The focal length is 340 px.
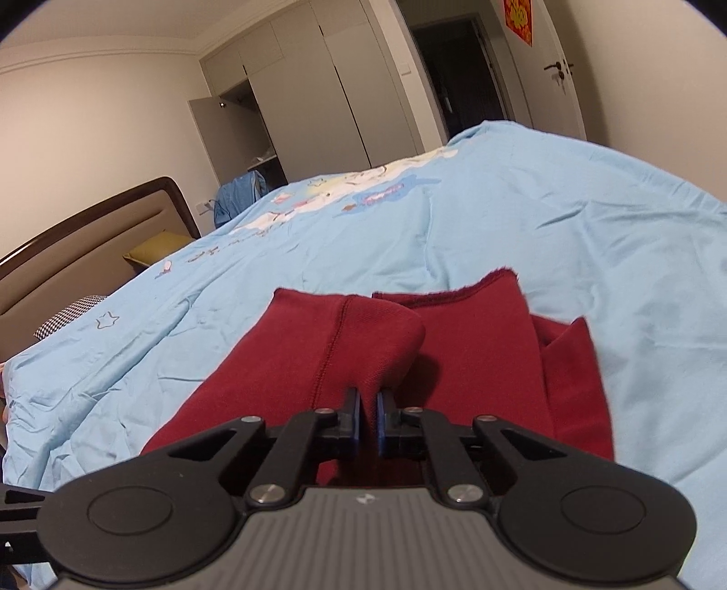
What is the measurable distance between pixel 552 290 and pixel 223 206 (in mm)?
2882

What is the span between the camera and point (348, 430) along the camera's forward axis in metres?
0.094

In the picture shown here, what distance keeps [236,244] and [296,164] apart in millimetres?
2163

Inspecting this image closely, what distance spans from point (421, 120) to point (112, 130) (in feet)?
8.031

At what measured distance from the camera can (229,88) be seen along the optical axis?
251.8 centimetres

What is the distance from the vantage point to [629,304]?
0.190m

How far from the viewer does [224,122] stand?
8.968 feet

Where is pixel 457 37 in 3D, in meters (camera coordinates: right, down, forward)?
(1.108, -3.446, 2.999)

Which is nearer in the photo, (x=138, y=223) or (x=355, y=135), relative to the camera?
(x=138, y=223)

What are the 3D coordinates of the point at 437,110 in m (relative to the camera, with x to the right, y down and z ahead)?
(0.570, -1.695, 2.371)

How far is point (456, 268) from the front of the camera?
33.4 cm

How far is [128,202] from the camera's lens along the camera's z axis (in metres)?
1.648

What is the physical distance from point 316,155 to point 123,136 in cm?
169.1

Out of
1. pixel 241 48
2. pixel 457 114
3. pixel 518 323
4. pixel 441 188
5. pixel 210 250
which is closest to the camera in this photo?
pixel 518 323

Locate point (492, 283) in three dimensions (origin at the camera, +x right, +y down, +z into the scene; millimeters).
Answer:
(95, -24, 246)

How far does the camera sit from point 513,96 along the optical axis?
2.973 meters

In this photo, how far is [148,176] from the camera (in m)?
1.983

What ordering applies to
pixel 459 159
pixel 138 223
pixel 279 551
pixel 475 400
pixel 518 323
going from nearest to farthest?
pixel 279 551, pixel 475 400, pixel 518 323, pixel 459 159, pixel 138 223

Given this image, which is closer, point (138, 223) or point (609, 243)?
point (609, 243)

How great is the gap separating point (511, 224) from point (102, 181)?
2459mm

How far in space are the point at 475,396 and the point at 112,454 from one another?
345 millimetres

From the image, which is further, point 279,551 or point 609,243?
point 609,243

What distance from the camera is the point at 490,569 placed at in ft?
0.124
